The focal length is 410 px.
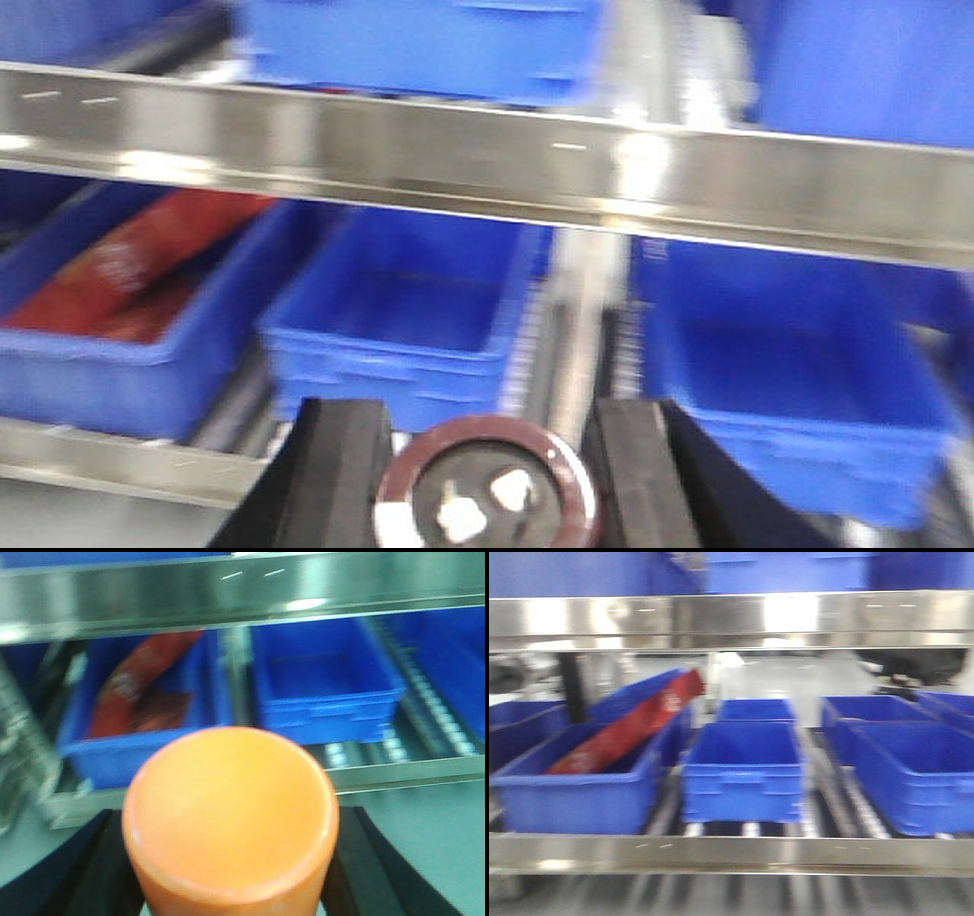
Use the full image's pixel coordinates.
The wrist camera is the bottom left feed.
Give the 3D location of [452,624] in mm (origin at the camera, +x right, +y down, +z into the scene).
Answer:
(654, -342, 1315)

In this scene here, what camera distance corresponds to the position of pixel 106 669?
1214 mm

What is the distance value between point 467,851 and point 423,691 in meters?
0.460

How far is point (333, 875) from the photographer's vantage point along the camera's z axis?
97 millimetres

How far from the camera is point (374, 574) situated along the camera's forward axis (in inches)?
23.29

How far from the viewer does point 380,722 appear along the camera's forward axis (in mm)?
1075

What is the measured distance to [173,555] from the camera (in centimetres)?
53.7

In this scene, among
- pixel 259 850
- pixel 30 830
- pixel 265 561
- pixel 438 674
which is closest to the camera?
pixel 259 850

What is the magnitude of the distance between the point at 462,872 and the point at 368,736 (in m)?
0.393

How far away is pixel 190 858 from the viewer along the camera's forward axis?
0.291 feet

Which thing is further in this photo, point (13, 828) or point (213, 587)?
point (13, 828)

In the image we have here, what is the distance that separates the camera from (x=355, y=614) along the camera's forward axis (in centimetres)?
64.5

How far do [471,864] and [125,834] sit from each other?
3.828 ft

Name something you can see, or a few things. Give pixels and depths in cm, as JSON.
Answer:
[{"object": "shelf", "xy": [218, 585], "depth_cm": 56.9}, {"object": "orange cylinder", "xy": [231, 811], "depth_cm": 9.7}]

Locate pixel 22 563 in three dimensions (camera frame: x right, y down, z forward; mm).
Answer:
(-295, -229, 539)

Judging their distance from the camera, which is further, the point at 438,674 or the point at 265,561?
the point at 438,674

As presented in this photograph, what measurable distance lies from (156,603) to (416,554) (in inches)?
14.47

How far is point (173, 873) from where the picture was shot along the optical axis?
0.086 meters
